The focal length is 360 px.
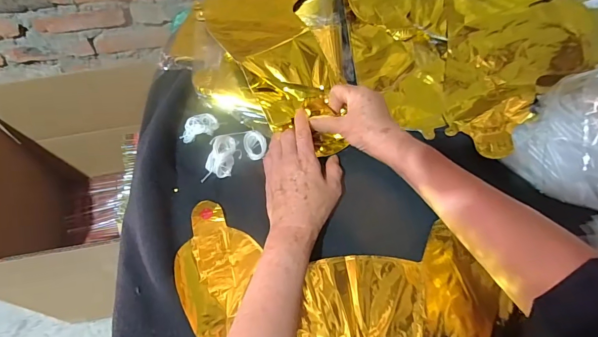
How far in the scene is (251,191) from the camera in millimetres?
480

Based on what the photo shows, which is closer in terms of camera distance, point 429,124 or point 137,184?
point 137,184

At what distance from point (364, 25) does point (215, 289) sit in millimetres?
459

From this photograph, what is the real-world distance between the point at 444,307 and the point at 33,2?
0.969 meters

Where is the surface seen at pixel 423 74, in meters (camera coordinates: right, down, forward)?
(0.190, -0.145, 0.556)

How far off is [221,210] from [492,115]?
37.3 cm

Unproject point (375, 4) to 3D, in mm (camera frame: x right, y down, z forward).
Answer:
(125, -271, 591)

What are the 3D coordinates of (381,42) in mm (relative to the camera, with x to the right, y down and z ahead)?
(131, -203, 576)

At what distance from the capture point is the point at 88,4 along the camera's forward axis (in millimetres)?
778

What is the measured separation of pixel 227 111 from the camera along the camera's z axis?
1.716 ft

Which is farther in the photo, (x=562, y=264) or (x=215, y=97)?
(x=215, y=97)

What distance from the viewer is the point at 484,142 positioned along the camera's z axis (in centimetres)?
47.5

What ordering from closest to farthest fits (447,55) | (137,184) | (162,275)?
1. (162,275)
2. (137,184)
3. (447,55)

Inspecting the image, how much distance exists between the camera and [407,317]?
0.390 meters

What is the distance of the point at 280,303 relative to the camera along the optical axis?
32.4cm

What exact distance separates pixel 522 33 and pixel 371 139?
0.339 m

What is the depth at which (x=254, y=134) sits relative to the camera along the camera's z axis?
500 millimetres

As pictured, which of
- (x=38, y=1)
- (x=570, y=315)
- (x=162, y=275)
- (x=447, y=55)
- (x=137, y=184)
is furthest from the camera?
(x=38, y=1)

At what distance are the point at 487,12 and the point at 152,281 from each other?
64.7 cm

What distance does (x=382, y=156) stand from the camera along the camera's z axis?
409 mm

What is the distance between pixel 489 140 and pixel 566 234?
0.636ft

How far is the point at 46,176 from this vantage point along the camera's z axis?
964 millimetres
